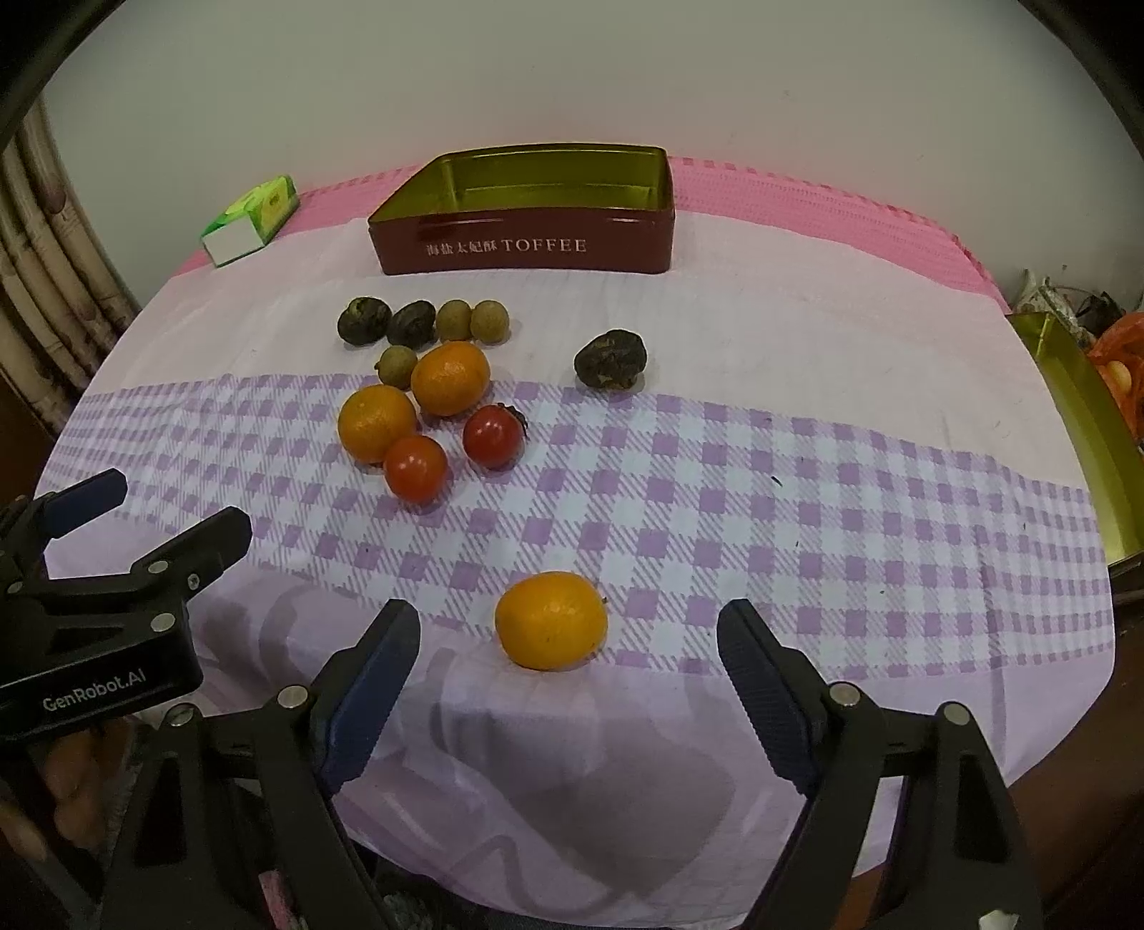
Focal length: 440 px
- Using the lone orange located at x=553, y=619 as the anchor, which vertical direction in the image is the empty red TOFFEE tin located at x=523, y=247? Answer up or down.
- Up
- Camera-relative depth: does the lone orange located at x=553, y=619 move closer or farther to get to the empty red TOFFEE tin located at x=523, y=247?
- Farther
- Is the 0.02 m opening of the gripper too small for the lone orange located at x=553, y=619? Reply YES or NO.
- YES
